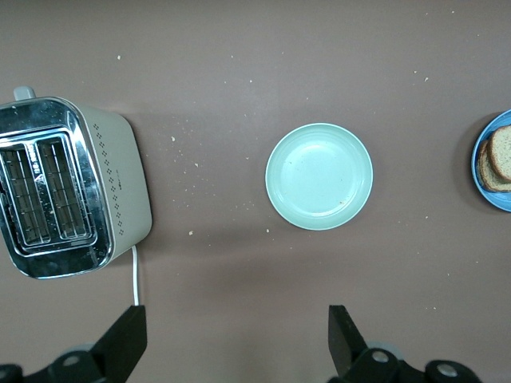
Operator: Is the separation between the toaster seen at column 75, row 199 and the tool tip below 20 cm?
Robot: no
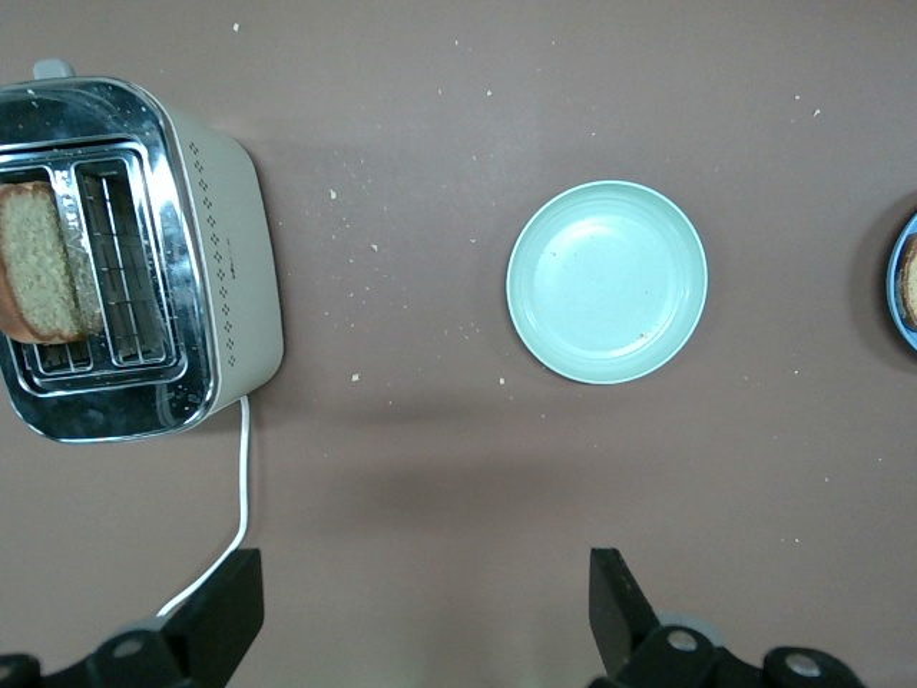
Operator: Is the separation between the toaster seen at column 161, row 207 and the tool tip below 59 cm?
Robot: yes
